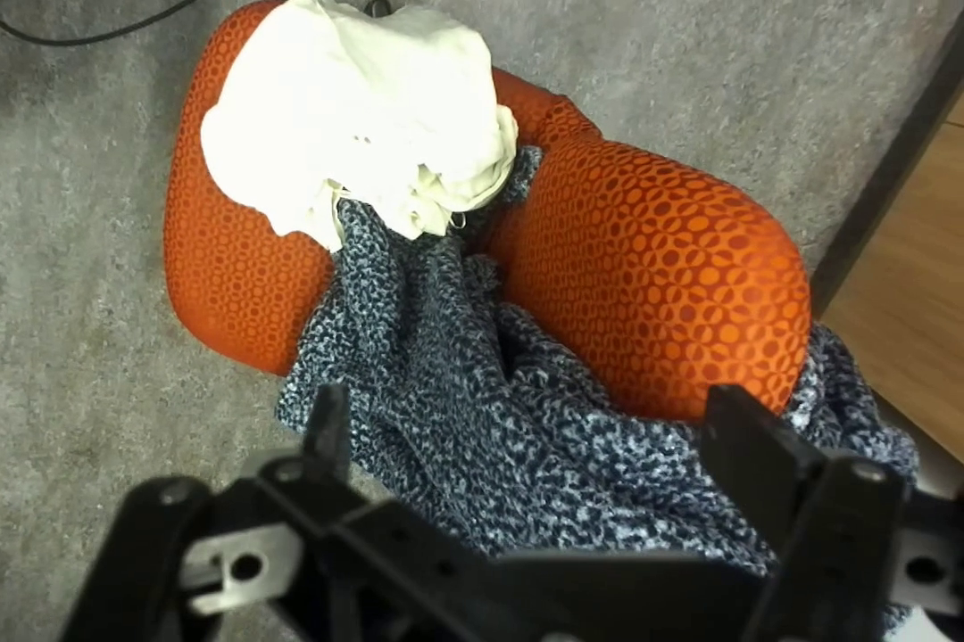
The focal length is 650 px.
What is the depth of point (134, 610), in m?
0.084
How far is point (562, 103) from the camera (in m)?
0.818
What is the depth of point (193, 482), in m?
0.111
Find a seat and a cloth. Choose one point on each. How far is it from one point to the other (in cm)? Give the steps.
Seat: at (652, 270), depth ≈ 48.2 cm
Cloth: at (359, 114), depth ≈ 72.2 cm
Offset in the image plane ≈ 29.9 cm
Depth offset = 72.2 - 48.2 = 24.0 cm
Distance = sqrt(offset in the image plane^2 + depth offset^2) = sqrt(29.9^2 + 24.0^2) = 38.3 cm
